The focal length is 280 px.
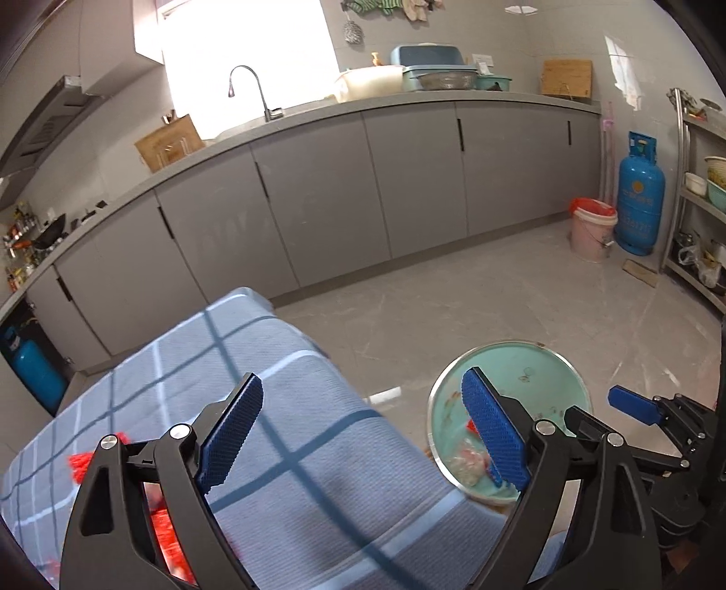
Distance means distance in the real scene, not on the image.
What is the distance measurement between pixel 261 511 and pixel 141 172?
1.800 metres

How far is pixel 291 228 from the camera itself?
3.508ft

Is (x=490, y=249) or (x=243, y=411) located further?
(x=490, y=249)

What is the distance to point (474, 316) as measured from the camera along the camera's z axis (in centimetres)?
97.5

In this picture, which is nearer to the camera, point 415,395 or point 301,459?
point 301,459

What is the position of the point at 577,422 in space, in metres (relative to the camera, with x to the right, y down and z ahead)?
(0.155, 0.089, 0.140)

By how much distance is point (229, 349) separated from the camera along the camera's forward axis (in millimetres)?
327

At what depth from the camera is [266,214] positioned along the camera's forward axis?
39.84 inches

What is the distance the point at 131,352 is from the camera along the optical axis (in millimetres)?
1159

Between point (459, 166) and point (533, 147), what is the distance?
0.495m

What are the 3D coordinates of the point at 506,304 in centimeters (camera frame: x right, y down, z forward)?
(57.0, 2.4, 98.5)

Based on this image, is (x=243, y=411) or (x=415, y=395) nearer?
(x=243, y=411)

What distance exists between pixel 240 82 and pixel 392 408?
165.1 cm

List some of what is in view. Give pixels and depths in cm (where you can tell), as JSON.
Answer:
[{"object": "crumpled clear plastic bag", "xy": [467, 463]}, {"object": "checked blue cloth", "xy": [290, 408], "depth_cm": 23.9}, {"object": "mint-green basin", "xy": [544, 363], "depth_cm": 33.0}]

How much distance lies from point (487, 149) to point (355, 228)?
2.365 feet

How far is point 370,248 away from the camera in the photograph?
3.954 feet

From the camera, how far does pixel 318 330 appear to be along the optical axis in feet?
3.621

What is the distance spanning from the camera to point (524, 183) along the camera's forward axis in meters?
1.191
